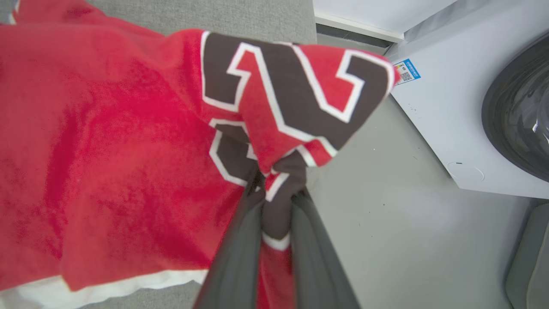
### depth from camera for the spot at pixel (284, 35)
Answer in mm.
199

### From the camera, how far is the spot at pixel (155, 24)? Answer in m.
0.149

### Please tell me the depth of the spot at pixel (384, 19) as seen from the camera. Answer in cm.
57.9

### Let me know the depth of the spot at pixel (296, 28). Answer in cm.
20.8

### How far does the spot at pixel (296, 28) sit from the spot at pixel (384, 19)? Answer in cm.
53.5

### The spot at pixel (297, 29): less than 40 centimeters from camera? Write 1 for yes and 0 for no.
1

